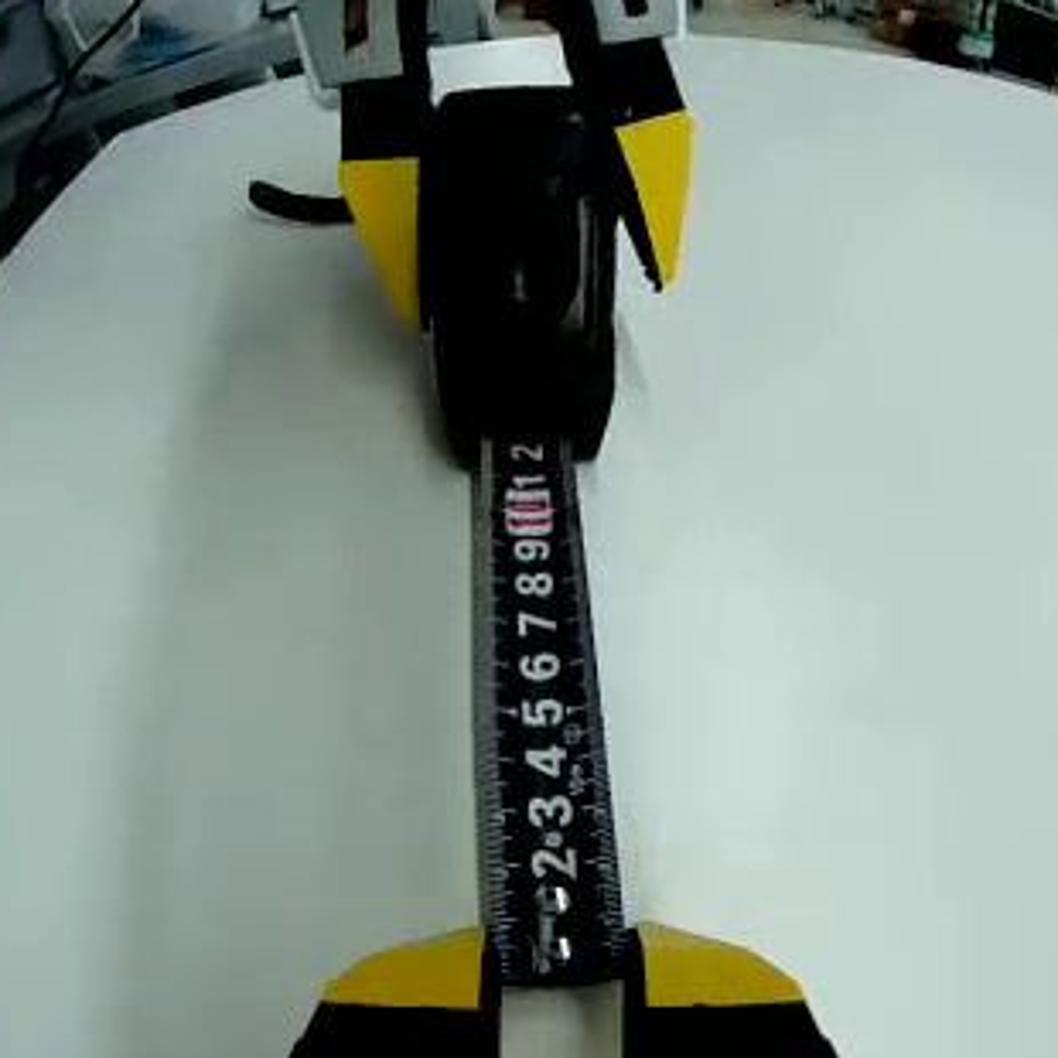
Tell me if the tape measure near (551,895) would slide into a 12 mm opening without touching the sides.
[A] No [B] Yes
A
